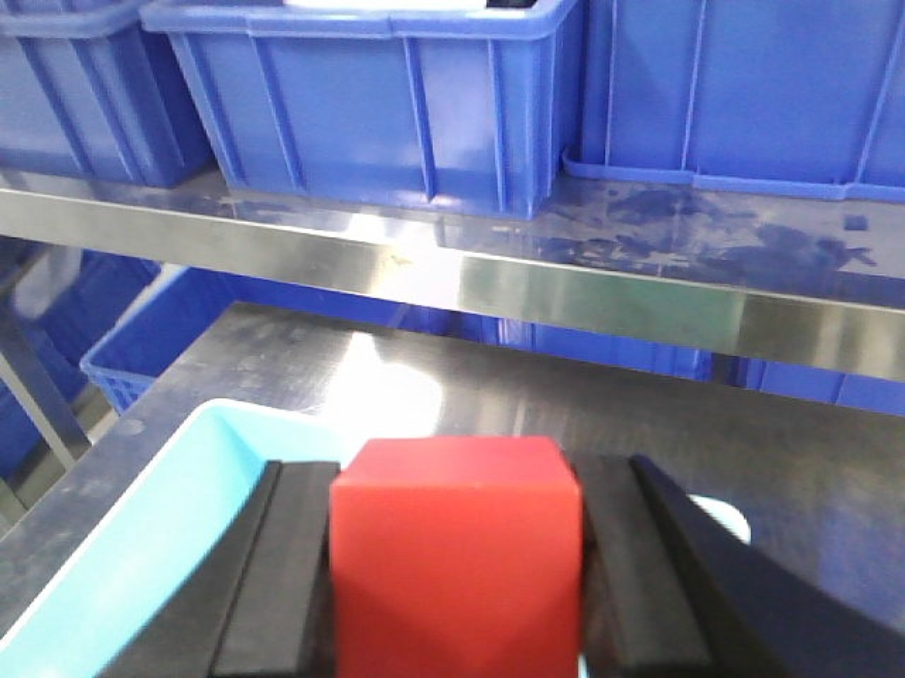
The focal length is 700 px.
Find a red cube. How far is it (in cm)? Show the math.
Pixel: (457, 530)
Edges: (331, 557), (580, 557)
Apparent size = 580 - 331 = 249 px
Real size ≈ 3.3 cm
Distance = focal length · real size / apparent size = 700 · 3.3 / 249 = 9.3 cm
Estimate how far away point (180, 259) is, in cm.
66.0
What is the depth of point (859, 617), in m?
0.071
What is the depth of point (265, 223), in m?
0.595
